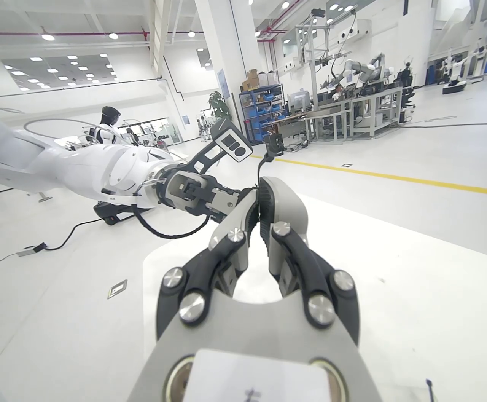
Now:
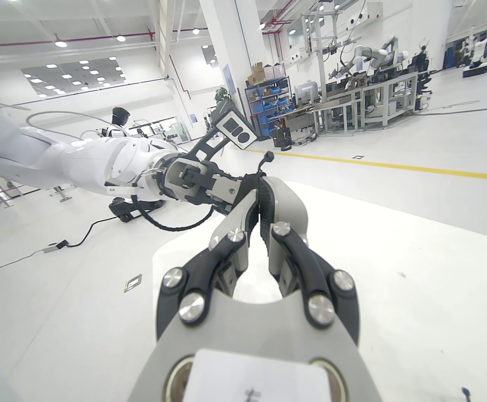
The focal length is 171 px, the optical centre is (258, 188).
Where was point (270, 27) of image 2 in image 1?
[265, 35]
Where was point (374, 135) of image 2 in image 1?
[362, 144]
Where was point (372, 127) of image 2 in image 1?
[360, 137]
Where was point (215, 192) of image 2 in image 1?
[214, 205]
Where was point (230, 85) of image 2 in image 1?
[224, 89]
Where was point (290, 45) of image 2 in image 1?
[284, 54]
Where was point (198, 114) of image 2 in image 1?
[190, 116]
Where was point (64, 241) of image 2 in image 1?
[43, 244]
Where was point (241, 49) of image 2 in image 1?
[236, 55]
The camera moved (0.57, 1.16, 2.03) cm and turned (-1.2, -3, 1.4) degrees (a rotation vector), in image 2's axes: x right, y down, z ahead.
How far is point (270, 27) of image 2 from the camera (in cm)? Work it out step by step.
Match in image 1: (265, 35)
Lens distortion: small
Corrected for the turn = (265, 35) rotated by (1.2, 3, -1.4) degrees = (270, 28)
Shift in y = 28 - 27 = 1 px, too small to triangulate
Depth by eye: about 612.5 cm
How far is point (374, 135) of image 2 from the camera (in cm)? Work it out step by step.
Match in image 1: (362, 144)
Lens distortion: small
Corrected for the turn = (362, 144) rotated by (1.2, 3, -1.4) degrees = (374, 136)
Shift in y = 136 - 135 = 1 px, too small to triangulate
Depth by eye: about 300.0 cm
